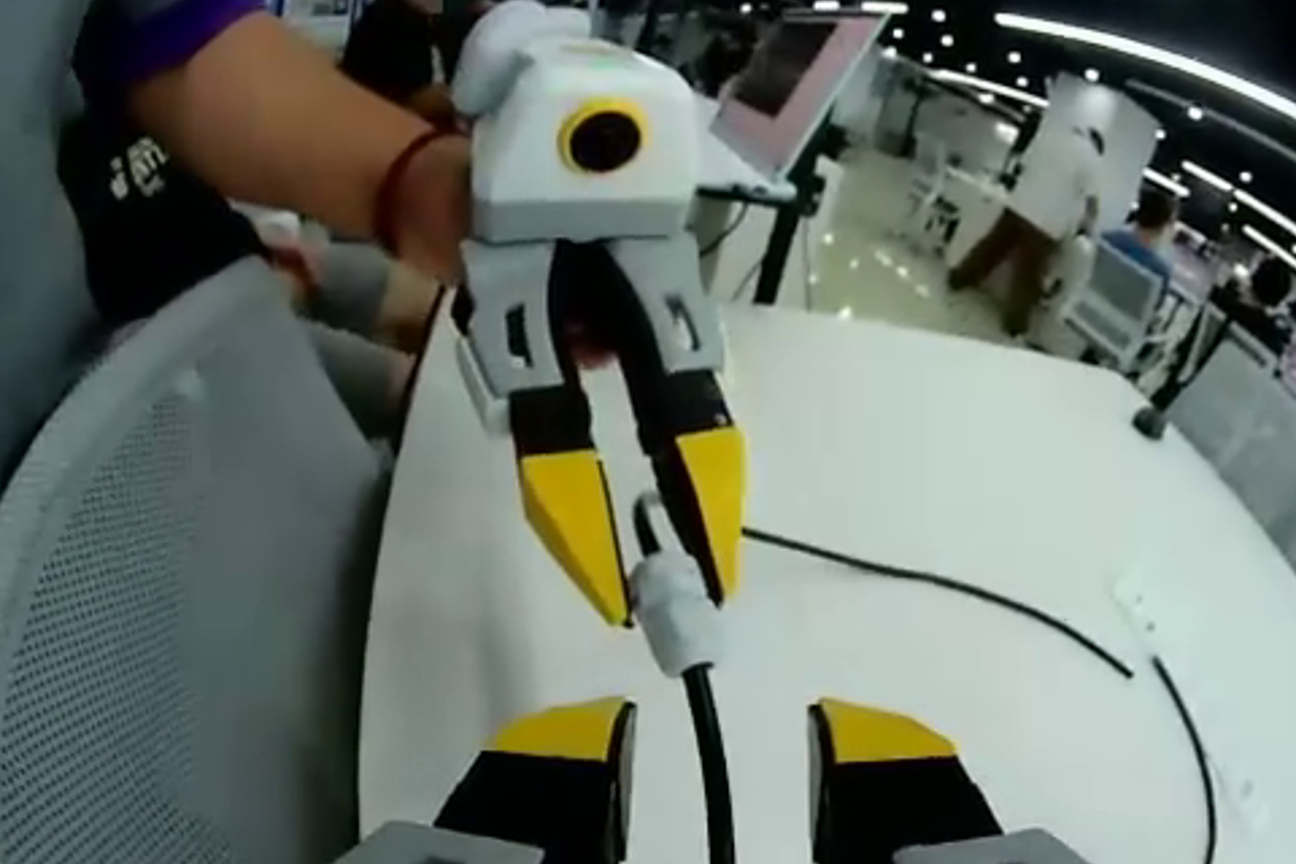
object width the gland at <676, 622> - 1.8 cm
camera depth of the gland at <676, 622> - 13.9 cm
